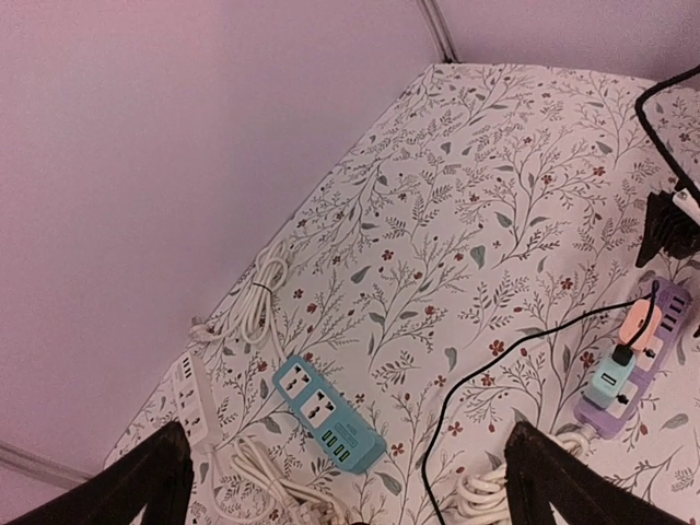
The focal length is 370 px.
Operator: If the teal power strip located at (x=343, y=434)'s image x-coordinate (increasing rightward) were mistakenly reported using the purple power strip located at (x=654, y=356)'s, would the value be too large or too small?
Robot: too large
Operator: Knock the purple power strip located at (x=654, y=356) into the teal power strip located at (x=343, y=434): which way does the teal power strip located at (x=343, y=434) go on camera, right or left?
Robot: left
